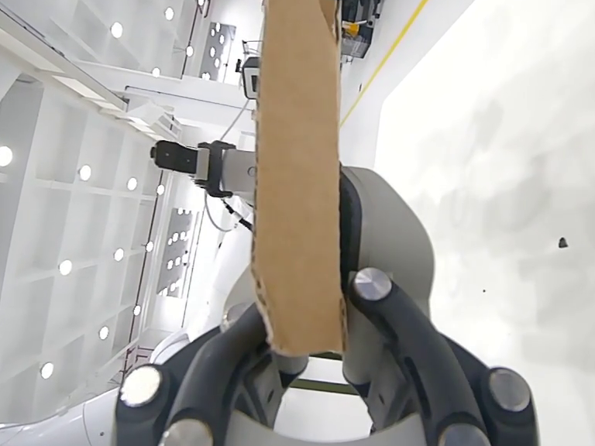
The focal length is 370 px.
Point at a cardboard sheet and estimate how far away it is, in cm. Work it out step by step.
Location: (295, 242)
Endpoints: (257, 160), (338, 159)
Size in the image = √((338 − 257)² + (160 − 159)²) = 81 px
True size ≈ 1.9 cm
Depth = focal length × true size / size in the image = 370 × 1.9 / 81 = 8.7 cm
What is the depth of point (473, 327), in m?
0.344
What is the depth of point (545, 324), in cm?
25.6
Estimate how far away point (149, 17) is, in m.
6.190
